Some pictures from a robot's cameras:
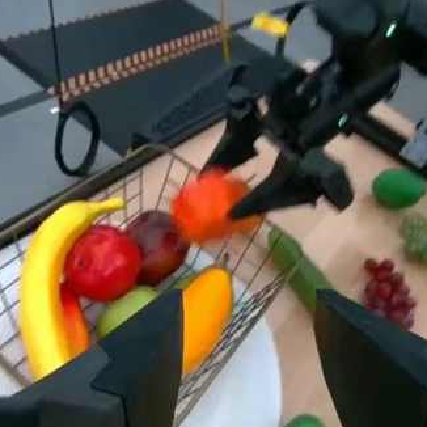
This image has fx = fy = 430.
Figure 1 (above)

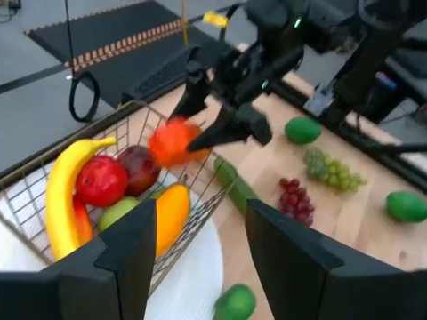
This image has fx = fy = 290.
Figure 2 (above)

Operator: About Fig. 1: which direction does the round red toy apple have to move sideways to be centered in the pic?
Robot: right
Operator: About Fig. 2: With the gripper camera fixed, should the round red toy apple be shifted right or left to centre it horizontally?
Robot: right
